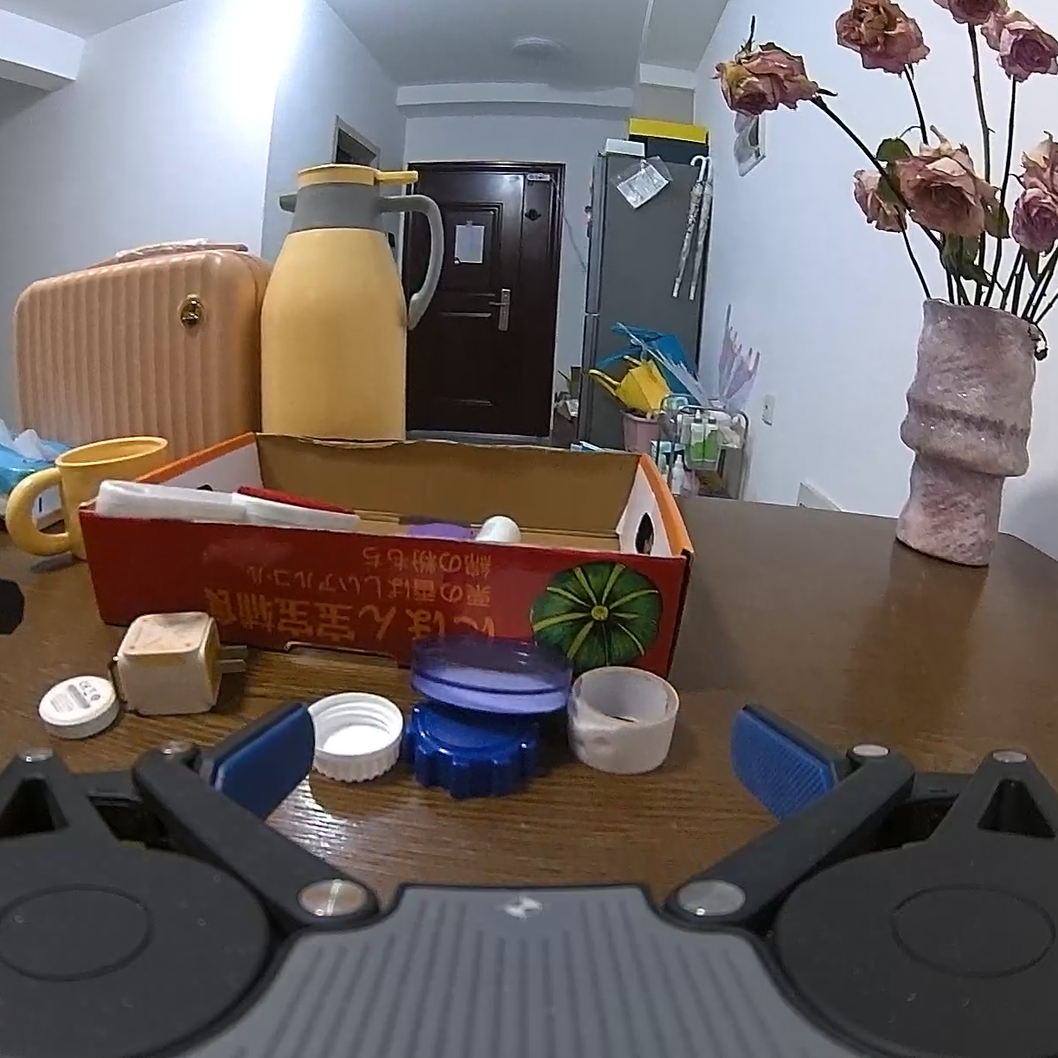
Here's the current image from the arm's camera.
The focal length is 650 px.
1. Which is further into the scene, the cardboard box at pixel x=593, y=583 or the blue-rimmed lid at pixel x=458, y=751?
cardboard box
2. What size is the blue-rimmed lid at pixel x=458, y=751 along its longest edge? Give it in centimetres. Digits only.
5.2
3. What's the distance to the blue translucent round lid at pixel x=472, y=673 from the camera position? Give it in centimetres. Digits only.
25.6
